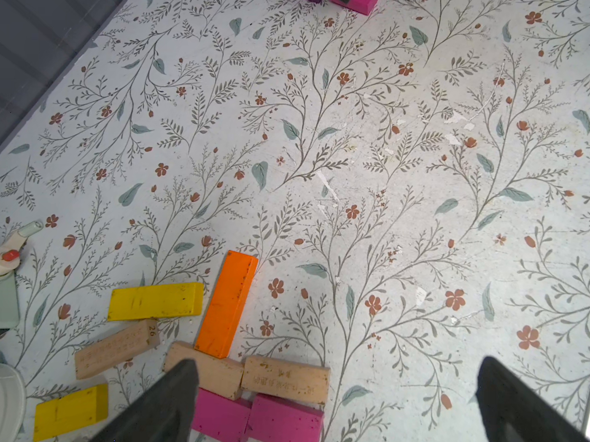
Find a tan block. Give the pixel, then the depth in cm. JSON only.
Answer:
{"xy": [285, 379], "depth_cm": 25.0}

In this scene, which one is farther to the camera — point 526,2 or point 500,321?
point 526,2

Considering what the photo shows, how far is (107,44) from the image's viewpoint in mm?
453

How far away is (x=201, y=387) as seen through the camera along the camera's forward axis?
0.876ft

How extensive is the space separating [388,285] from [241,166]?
20.3cm

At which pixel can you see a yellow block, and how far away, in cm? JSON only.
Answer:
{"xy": [155, 301], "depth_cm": 30.1}

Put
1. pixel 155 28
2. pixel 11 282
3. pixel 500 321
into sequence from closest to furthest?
pixel 500 321 < pixel 11 282 < pixel 155 28

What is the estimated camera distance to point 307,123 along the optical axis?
33.0cm

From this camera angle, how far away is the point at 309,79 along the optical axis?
34.6cm

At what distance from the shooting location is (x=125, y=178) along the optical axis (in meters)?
0.373

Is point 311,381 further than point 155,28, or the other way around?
point 155,28

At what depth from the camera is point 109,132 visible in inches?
15.81

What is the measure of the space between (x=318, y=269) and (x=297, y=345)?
6.7 centimetres

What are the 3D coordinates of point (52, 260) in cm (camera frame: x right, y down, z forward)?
(-26.7, 4.0, 36.6)

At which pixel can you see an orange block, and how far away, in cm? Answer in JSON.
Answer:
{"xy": [226, 303], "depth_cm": 28.2}

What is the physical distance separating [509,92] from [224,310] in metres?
0.363

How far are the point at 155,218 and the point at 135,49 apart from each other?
0.838 ft

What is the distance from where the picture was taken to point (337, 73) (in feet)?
1.110

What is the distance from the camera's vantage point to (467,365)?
8.82 inches

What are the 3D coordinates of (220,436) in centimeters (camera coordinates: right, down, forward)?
(-5.8, 16.7, 25.2)
